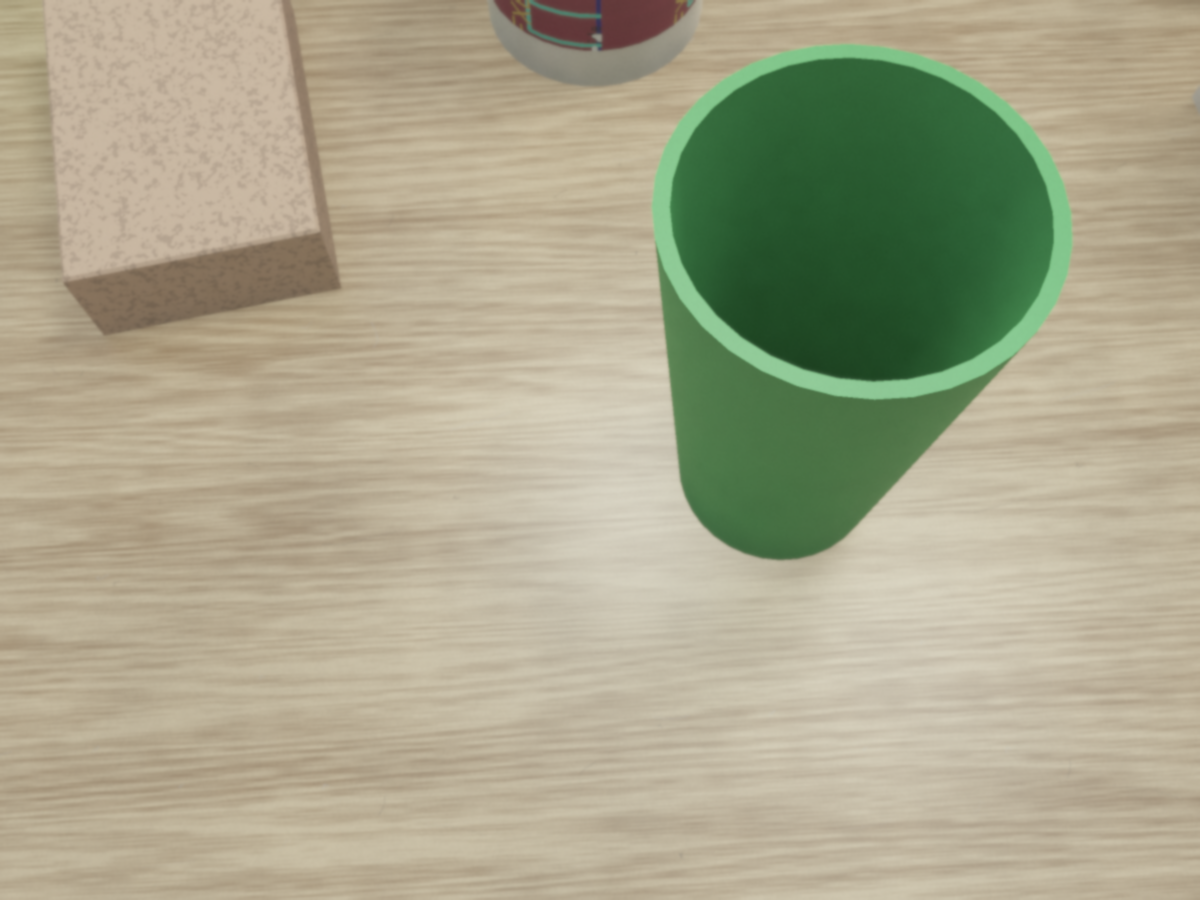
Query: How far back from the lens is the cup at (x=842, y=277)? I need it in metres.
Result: 0.274 m
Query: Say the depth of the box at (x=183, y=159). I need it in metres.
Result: 0.314 m
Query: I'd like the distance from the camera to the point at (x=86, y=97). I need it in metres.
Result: 0.322 m
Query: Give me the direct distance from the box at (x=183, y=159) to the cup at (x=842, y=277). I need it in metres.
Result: 0.167 m
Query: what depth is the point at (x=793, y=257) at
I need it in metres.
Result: 0.271 m
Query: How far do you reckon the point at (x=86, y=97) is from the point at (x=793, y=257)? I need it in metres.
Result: 0.188 m
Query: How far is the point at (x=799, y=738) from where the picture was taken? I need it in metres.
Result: 0.286 m
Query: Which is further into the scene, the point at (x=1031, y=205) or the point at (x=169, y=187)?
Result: the point at (x=169, y=187)
